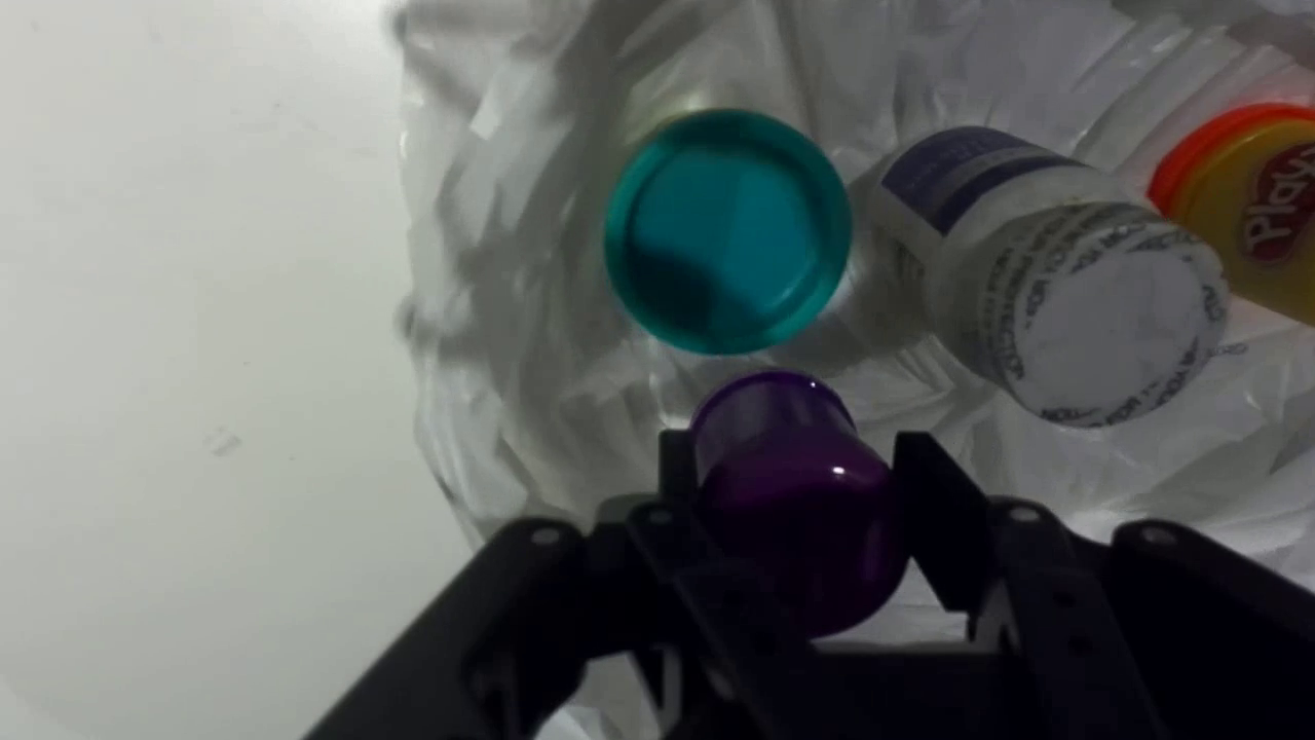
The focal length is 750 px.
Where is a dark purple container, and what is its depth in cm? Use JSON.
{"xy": [796, 505], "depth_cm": 14.0}
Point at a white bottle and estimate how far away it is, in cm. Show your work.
Position in the image: (1075, 291)
Edge pixels: (970, 367), (1106, 175)
Span in pixels = √((1106 - 970)² + (367 - 175)²) = 235 px
Actual span ≈ 4.3 cm
Distance = focal length × actual span / span in pixels = 750 × 4.3 / 235 = 13.7 cm
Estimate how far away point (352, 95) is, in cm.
19.2
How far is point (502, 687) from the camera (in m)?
0.094
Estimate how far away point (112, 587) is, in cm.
26.9
